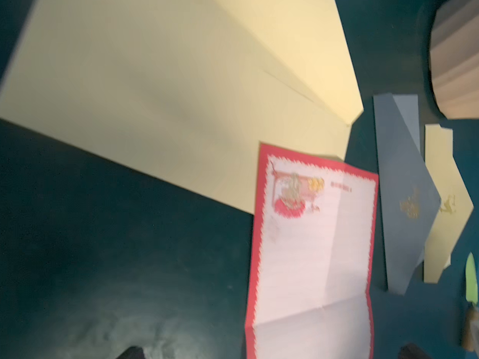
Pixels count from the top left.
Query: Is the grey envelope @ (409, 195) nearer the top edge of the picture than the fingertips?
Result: Yep.
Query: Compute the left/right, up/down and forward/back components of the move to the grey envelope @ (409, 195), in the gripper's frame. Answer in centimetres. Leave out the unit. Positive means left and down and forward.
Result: (-14.9, 3.3, 18.6)
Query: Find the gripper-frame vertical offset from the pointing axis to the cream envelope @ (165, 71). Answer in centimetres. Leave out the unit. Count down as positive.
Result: -8.3
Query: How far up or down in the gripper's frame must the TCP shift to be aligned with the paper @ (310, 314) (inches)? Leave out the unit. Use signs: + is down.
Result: 3.9
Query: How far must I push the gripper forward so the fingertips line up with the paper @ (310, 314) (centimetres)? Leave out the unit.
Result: 9.6
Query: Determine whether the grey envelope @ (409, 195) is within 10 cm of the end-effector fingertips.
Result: Nope.
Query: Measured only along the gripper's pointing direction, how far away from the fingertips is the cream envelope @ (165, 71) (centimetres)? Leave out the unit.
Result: 9.0
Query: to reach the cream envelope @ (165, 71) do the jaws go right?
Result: Nope.
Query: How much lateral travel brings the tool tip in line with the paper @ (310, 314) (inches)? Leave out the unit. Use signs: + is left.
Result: -1.3
